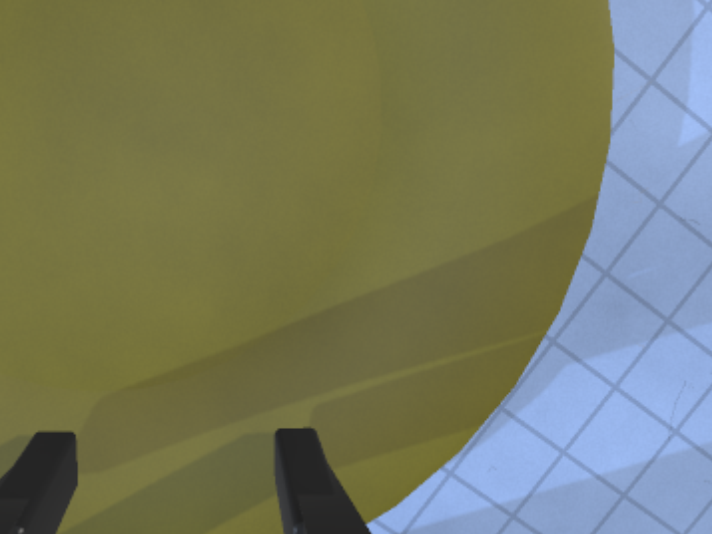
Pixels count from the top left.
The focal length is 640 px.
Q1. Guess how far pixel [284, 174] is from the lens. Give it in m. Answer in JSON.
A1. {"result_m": 0.152}

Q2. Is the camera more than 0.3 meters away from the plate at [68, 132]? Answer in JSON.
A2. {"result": false}

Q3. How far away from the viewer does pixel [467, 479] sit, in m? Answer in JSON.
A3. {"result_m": 0.183}

